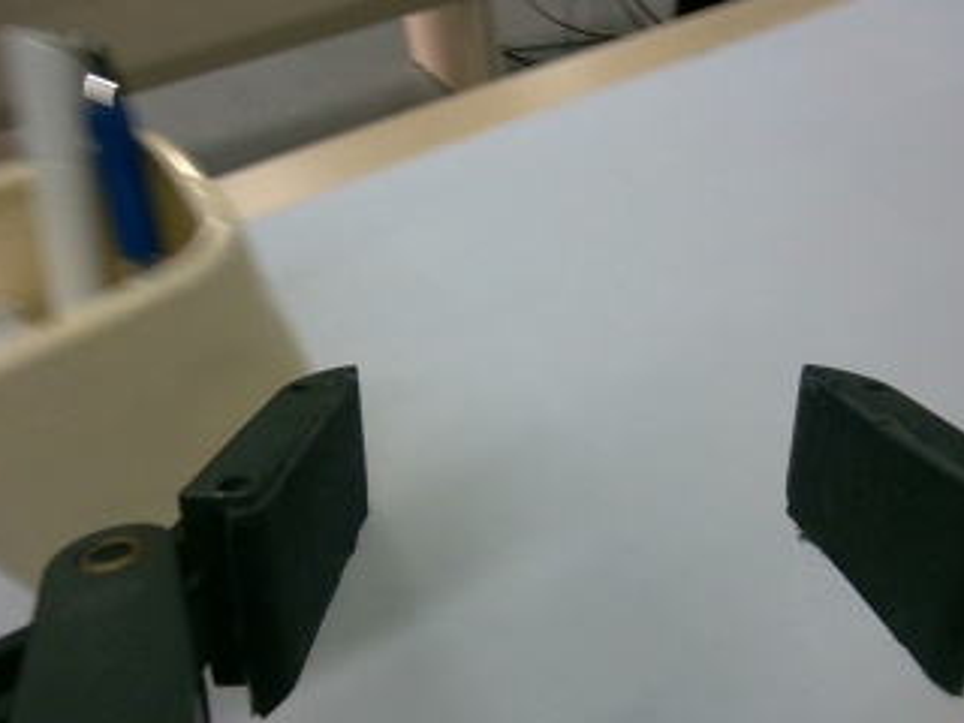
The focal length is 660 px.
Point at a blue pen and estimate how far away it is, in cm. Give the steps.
Pixel: (118, 149)
Edges: (94, 52), (144, 266)
Apparent span = √((144 - 94)² + (266 - 52)²) = 220 px
Real span ≈ 5.3 cm
Depth = focal length × real span / apparent span = 660 × 5.3 / 220 = 15.9 cm
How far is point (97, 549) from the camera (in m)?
0.07
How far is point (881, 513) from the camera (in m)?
0.08
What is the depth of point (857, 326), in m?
0.26
